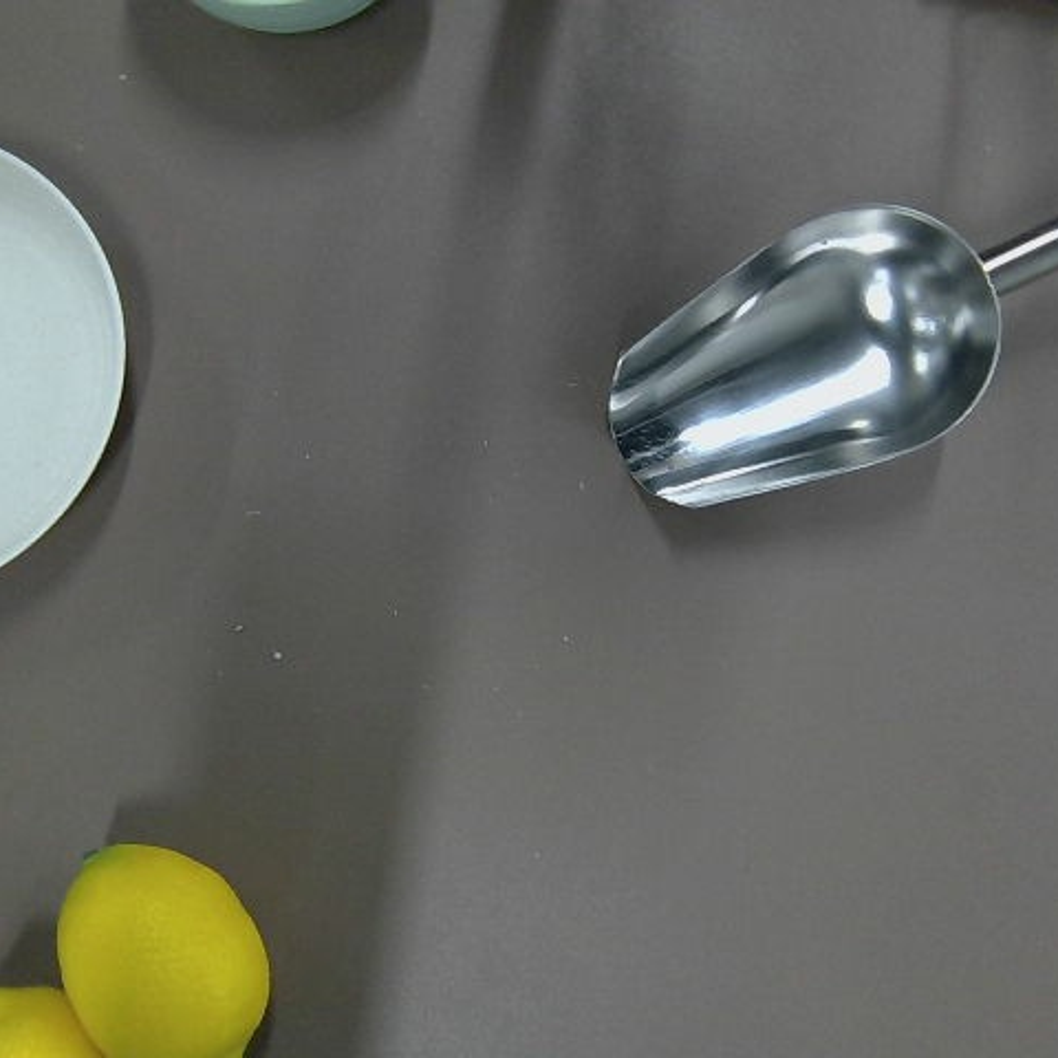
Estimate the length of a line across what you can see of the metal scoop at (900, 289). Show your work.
Physical span ≈ 9.0 cm
Edge pixels: (876, 207), (943, 436)
Apparent span = √((943 − 876)² + (436 − 207)²) = 239 px
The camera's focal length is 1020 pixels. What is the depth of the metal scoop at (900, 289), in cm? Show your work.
Distance from the camera = focal length × physical span / apparent span = 1020 × 9.0 / 239 = 38.4 cm
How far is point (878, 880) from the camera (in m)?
0.399
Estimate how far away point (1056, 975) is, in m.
0.393
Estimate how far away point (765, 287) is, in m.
0.394
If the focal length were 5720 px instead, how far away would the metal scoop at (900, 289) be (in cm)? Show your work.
Distance from the camera = focal length × physical span / apparent span = 5720 × 9.0 / 239 = 215.4 cm
